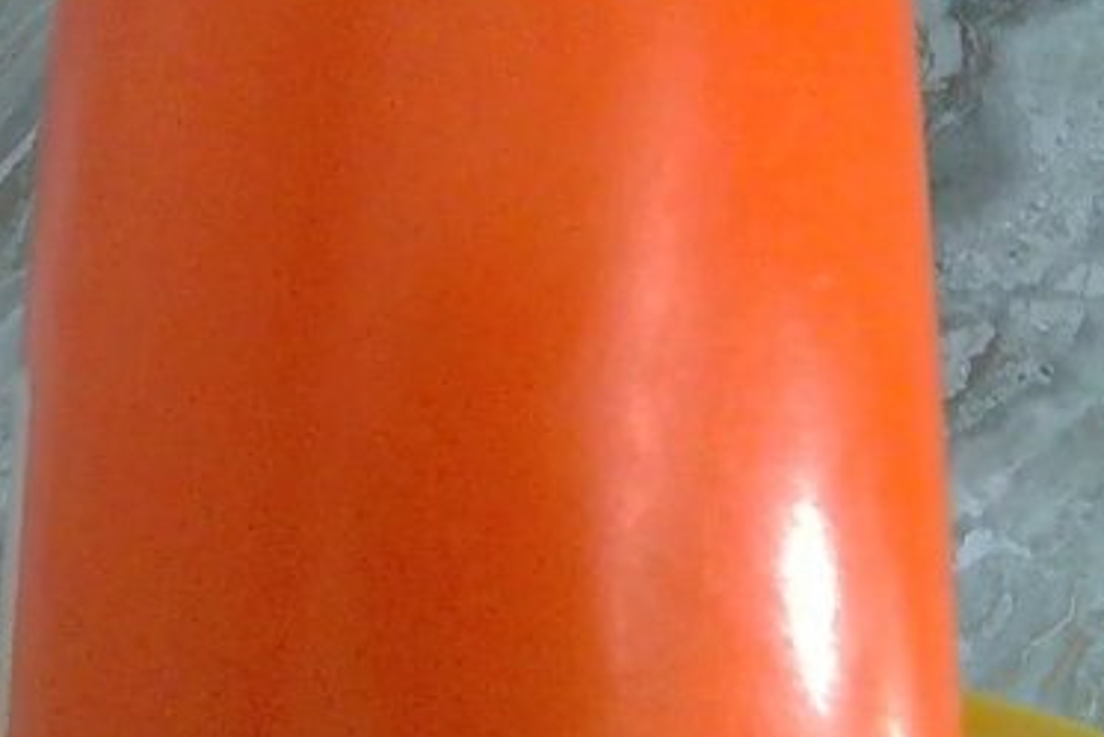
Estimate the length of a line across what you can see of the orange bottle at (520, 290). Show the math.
Real size ≈ 4.9 cm
Edges: (34, 290), (930, 290)
Size in the image = 930 - 34 = 896 px
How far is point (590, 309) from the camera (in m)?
0.053
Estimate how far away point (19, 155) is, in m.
0.418
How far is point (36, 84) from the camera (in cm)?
43.4
